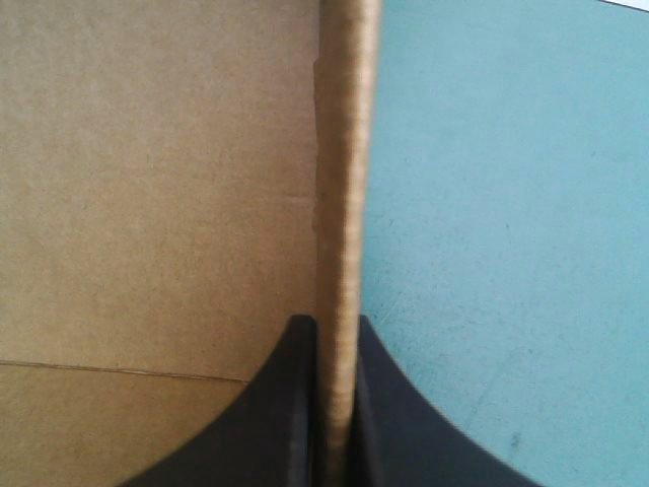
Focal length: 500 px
Input: Depth estimate for point <418, 361>, please. Report lengths in centimetres.
Output: approx. 34.5 cm
Input: Depth estimate for point <550, 421>, please. Report lengths in centimetres.
Output: approx. 33.0 cm
Input: Depth estimate for point <554, 169>, please. Report lengths in centimetres.
Output: approx. 37.5 cm
Input: Depth estimate for point <445, 191>, please. Report lengths in centimetres.
Output: approx. 37.6 cm
